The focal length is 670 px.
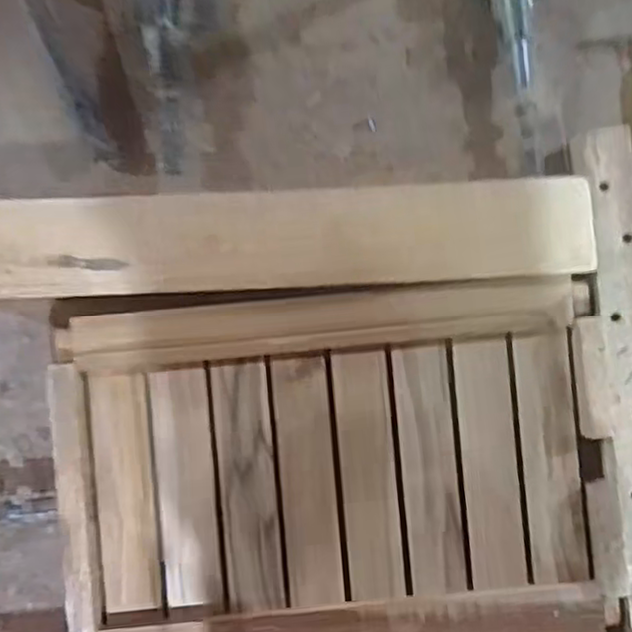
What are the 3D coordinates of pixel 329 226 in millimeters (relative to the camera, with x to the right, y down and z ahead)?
(12, -74, 553)

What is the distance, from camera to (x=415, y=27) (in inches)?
23.44

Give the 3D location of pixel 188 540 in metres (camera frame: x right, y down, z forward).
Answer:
(-0.107, 0.190, 0.573)

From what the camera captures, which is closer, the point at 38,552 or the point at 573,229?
the point at 573,229

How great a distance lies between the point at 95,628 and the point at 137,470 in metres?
0.13

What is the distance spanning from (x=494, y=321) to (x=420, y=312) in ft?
0.20

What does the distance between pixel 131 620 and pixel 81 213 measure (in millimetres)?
341

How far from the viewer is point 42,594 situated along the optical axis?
2.000 ft

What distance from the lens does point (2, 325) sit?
0.62m

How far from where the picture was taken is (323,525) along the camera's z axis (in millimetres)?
569

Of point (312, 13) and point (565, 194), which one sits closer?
point (565, 194)

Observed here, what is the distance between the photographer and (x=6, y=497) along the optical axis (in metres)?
0.61

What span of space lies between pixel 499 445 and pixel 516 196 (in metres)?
0.21

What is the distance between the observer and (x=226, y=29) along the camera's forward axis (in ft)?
1.96

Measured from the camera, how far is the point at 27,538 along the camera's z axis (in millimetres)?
607

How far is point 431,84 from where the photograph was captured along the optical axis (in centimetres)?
59.7

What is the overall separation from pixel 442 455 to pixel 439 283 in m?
0.15

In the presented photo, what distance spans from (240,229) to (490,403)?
25.5cm

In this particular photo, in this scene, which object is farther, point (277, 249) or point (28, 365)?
point (28, 365)

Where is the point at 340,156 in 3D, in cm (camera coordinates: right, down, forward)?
(2.3, -14.2, 59.9)

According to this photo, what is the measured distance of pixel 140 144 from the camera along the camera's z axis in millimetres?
620
